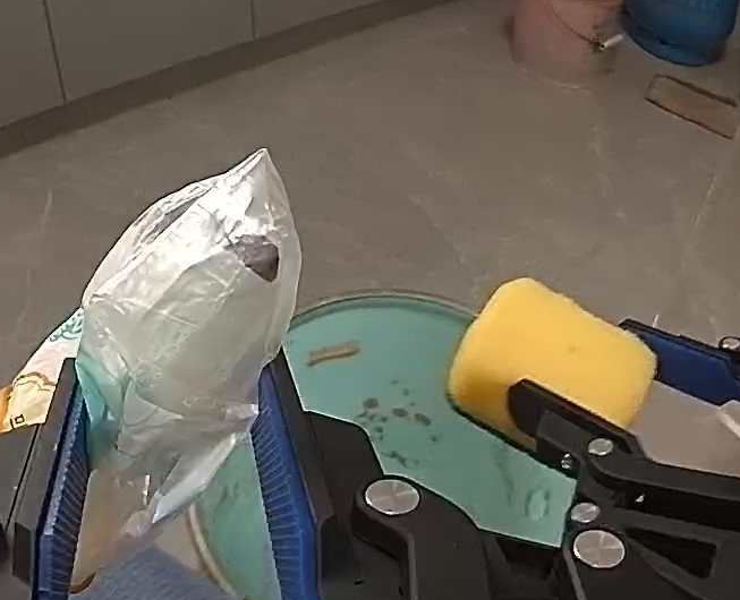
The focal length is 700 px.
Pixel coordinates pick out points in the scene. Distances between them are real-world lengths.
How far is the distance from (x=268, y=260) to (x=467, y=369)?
137mm

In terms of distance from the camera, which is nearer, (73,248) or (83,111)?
(73,248)

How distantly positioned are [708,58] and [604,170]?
2.091ft

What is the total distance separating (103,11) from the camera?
1.038 metres

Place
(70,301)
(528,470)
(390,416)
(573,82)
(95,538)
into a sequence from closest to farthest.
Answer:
(95,538) < (528,470) < (390,416) < (70,301) < (573,82)

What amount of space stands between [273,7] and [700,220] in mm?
905

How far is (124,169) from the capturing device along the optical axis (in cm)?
110.5

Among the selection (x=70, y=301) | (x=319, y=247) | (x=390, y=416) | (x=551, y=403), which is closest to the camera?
(x=551, y=403)

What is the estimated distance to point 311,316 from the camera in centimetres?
39.8

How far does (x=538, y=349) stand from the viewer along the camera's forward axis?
238 mm

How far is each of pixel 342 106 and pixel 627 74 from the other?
0.696 meters

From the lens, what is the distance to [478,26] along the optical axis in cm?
157.5

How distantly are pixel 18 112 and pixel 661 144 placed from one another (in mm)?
1214

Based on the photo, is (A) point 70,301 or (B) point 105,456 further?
(A) point 70,301

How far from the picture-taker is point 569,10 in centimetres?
126.8

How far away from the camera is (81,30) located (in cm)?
102.8

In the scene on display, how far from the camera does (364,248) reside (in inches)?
40.75

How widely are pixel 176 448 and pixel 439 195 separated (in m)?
1.044

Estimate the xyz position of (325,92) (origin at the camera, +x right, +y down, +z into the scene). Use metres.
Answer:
(-0.078, -0.400, 1.317)

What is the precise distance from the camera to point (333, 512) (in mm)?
83

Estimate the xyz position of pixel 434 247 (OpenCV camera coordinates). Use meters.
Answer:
(0.098, -0.076, 1.051)

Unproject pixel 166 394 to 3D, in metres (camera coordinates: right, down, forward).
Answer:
(-0.033, 0.016, 0.113)

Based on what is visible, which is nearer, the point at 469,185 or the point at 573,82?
the point at 469,185
